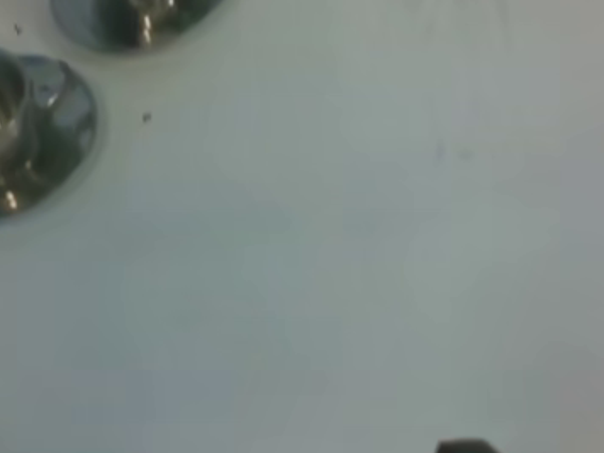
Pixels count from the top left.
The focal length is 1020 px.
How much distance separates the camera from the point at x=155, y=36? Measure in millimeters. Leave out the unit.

506

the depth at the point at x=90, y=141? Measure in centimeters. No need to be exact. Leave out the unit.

47

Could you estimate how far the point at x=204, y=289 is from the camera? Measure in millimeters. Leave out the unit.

424

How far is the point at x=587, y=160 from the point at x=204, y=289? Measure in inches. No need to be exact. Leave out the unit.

7

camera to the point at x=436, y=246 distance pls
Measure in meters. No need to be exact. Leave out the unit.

0.42

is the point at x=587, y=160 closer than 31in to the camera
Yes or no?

Yes.

